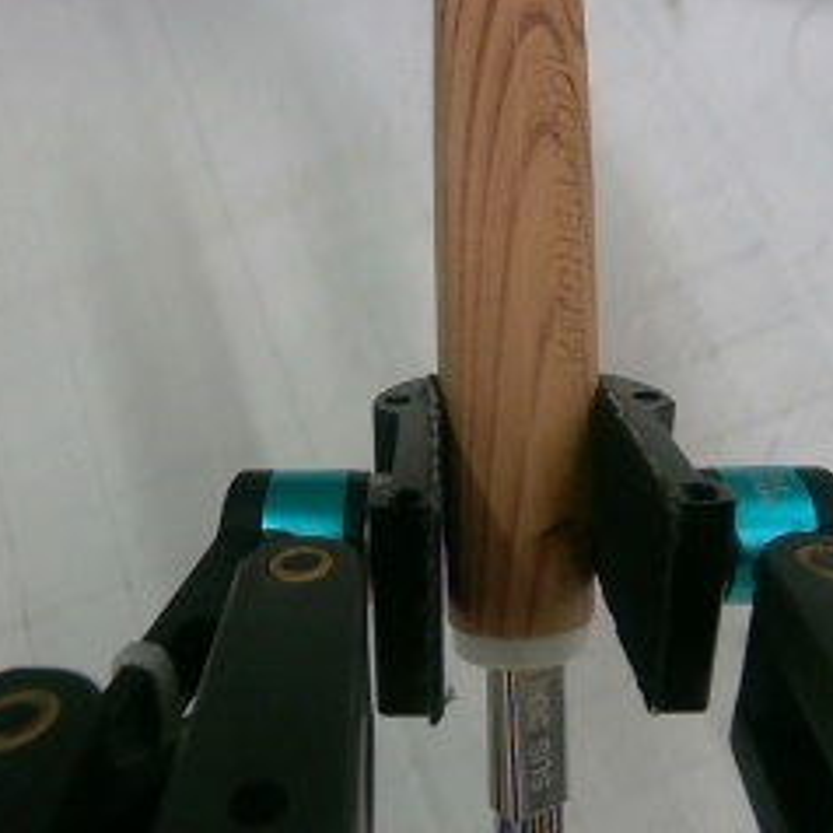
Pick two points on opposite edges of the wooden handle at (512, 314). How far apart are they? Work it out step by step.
Actual span: about 2.0 cm
Edges: (439, 314), (593, 314)
Apparent span = 593 - 439 = 154 px
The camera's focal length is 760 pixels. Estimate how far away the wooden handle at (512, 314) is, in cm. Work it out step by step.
Distance from the camera = focal length * actual span / apparent span = 760 * 2.0 / 154 = 9.9 cm
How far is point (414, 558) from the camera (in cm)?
7.4
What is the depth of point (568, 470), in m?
0.095
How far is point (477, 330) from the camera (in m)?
0.096
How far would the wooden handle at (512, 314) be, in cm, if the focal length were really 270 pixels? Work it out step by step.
Distance from the camera = focal length * actual span / apparent span = 270 * 2.0 / 154 = 3.5 cm
